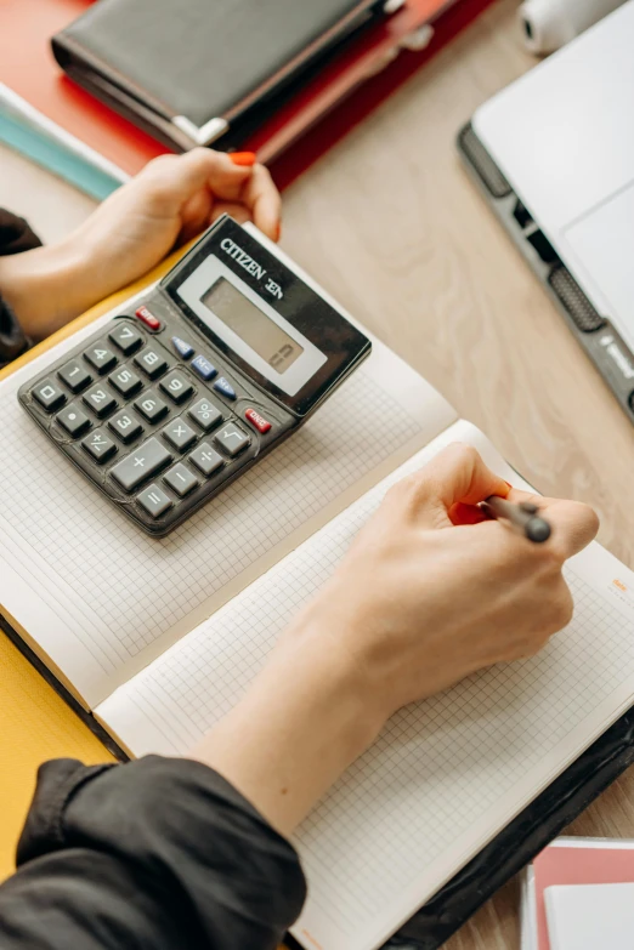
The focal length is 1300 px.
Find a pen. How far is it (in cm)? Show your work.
Pixel: (519, 517)
Edges: (486, 500), (550, 533)
Span in pixels = √((550 - 486)² + (533 - 500)²) = 72 px
Physical span ≈ 2.8 cm
Depth = focal length × physical span / span in pixels = 1300 × 2.8 / 72 = 50.6 cm
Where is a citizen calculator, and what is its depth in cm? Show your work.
Pixel: (196, 379)
Edges: (74, 464), (315, 291)
Span in pixels = √((315 - 74)² + (464 - 291)²) = 297 px
Physical span ≈ 12.9 cm
Depth = focal length × physical span / span in pixels = 1300 × 12.9 / 297 = 56.5 cm
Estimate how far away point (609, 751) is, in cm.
54.0
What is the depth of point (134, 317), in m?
0.581
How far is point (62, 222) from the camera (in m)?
0.664
